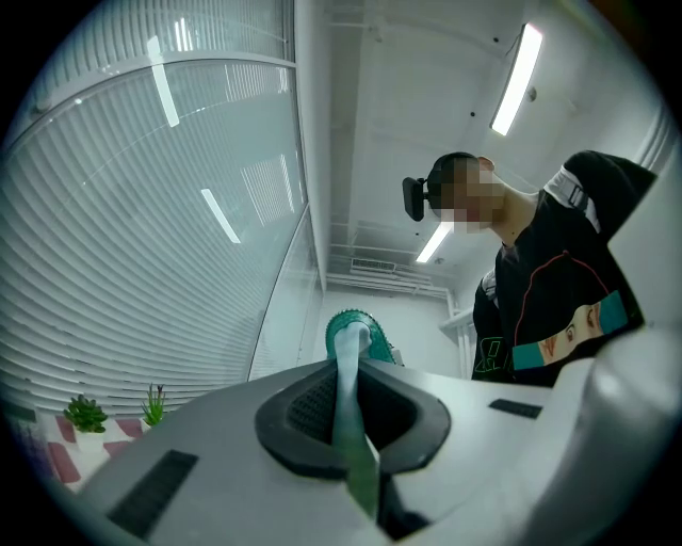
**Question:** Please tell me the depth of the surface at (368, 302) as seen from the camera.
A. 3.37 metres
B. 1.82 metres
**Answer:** A.

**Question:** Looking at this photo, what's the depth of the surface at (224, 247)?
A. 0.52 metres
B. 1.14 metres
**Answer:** A.

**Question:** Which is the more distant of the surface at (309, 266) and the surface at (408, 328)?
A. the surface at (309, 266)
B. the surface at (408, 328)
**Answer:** B.

